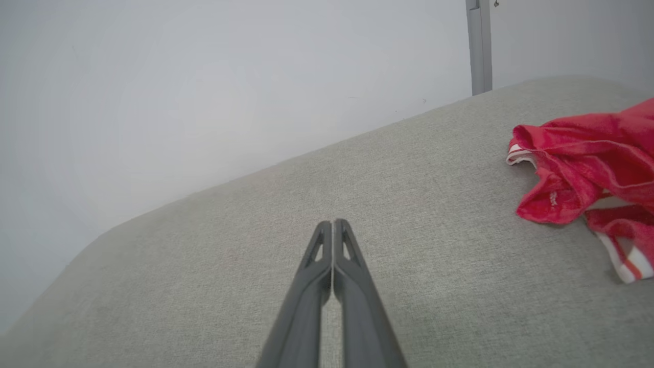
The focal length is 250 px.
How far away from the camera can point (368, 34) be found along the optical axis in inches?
19.61

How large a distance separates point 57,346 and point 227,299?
291mm

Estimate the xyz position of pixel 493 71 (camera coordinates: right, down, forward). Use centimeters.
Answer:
(36.9, -24.7, 54.5)

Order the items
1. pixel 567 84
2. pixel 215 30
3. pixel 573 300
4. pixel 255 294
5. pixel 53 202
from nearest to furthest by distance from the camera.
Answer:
pixel 573 300, pixel 255 294, pixel 567 84, pixel 215 30, pixel 53 202

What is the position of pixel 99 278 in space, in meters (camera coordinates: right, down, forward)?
(-0.378, 0.159, 0.406)

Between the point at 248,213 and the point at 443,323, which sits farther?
the point at 248,213

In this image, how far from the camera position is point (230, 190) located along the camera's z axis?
444 mm

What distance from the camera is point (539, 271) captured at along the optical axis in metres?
0.17

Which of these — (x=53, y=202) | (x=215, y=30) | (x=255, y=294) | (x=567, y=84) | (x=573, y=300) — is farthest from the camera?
(x=53, y=202)

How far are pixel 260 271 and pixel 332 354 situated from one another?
0.11 meters

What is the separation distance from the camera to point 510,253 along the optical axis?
0.18m

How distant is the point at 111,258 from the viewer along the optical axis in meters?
0.46

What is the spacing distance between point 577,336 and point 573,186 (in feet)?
0.31

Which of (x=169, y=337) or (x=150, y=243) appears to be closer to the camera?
(x=169, y=337)

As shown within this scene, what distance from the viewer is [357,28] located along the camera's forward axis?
1.612 feet

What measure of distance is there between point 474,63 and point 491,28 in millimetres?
69

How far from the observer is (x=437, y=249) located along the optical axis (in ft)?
0.67

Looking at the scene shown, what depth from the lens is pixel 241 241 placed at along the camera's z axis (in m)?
0.31

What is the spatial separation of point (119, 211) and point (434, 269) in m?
0.76

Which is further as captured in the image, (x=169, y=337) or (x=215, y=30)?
(x=215, y=30)

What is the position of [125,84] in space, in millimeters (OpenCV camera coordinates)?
(-391, -192, 479)

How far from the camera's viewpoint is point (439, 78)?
0.55m

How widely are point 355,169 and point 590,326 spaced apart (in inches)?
9.90
